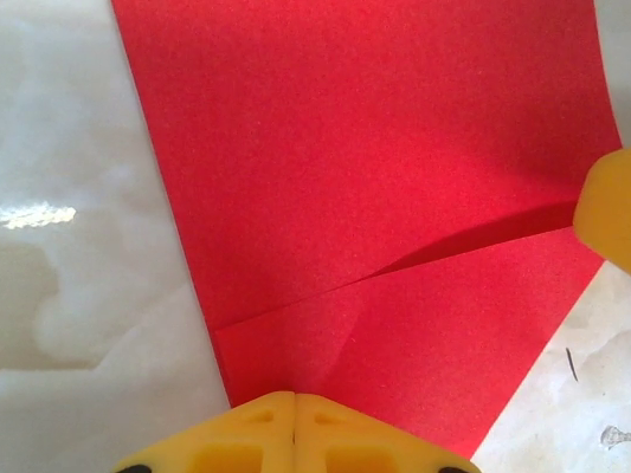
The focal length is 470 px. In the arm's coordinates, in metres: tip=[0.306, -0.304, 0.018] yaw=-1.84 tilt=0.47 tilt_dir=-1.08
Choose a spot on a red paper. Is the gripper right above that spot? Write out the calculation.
Red paper: pixel (359, 120)
Going straight down, the gripper lands at: (287, 406)
Error right in the image ≈ 0.015 m
Error up in the image ≈ 0.059 m
Image right, in the arm's axes = (cos(yaw), sin(yaw)) = (cos(-1.84), sin(-1.84)) = (-0.266, -0.964)
Image up, in the arm's axes = (-sin(yaw), cos(yaw)) = (0.964, -0.266)
Move = error right * image right + error up * image up = 0.015 * (-0.266, -0.964) + 0.059 * (0.964, -0.266) = (0.053, -0.030) m
Target = tip + move = (0.306, -0.304) + (0.053, -0.030) = (0.359, -0.334) m
Length of the move = sqrt(0.053^2 + (-0.030)^2) = 0.061 m
Lined up (within 0.02 m)? 0.061 >= 0.02, so no
